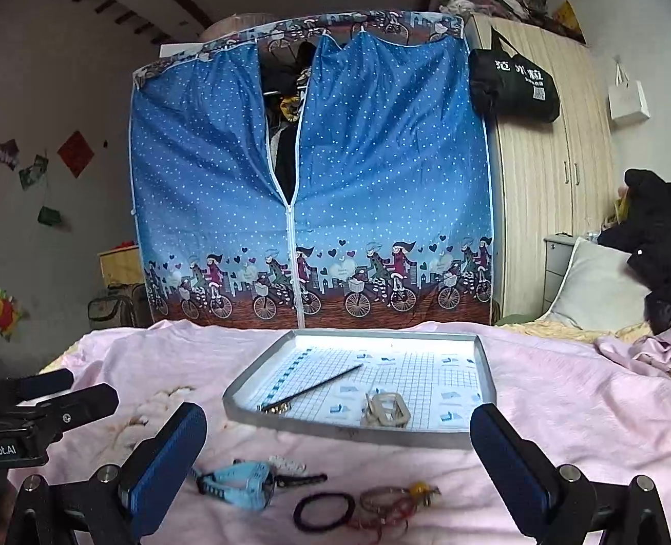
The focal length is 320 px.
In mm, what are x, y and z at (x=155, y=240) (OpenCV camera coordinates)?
(-797, -164, 1245)

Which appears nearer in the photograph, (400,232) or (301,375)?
(301,375)

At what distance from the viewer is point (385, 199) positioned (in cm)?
110.1

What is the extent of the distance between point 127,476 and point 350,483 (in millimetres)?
264

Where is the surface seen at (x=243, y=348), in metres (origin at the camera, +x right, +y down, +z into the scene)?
(-0.183, 0.147, 0.596)

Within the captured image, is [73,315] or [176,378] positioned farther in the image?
[73,315]

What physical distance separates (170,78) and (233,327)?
1.218 m

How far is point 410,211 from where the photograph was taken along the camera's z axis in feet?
3.603

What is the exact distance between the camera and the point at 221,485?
240 mm

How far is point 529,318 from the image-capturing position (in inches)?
45.48

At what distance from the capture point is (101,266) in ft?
4.907

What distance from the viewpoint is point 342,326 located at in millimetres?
1207

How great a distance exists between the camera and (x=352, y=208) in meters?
1.121

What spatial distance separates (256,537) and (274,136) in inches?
49.89

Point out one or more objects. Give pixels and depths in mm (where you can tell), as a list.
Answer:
- grey tray (241, 410): 364 mm
- dark hair stick (315, 382): 454 mm
- pale clasp (387, 410): 336 mm
- black hair tie (324, 511)
- dark clip (300, 481): 266 mm
- light blue strap (241, 482): 249 mm

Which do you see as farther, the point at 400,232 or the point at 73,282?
the point at 73,282

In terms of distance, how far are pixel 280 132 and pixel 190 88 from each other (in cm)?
49.2

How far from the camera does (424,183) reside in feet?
3.538
